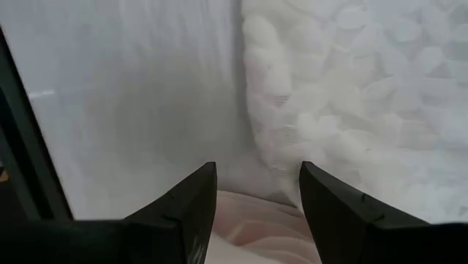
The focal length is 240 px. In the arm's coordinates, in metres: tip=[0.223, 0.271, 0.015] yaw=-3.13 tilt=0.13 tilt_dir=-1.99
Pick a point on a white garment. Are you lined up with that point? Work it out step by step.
White garment: pixel (356, 62)
Spot straight below the gripper: (255, 160)
Offset right in the image ≈ 0.045 m
Offset up in the image ≈ 0.049 m
Image right, in the arm's axes = (cos(yaw), sin(yaw)) = (cos(-3.13), sin(-3.13)) = (-1.000, -0.012)
Image up, in the arm's axes = (-sin(yaw), cos(yaw)) = (0.012, -1.000)
Move = offset right × image right + offset up × image up = 0.045 × (-1.000, -0.012) + 0.049 × (0.012, -1.000) = (-0.044, -0.050) m
Target = tip + move = (0.223, 0.271) + (-0.044, -0.050) = (0.179, 0.221) m
Distance to move = √((-0.044)² + (-0.050)²) = 0.067 m
Lined up (within 0.02 m)? 0.067 ≥ 0.02, so no
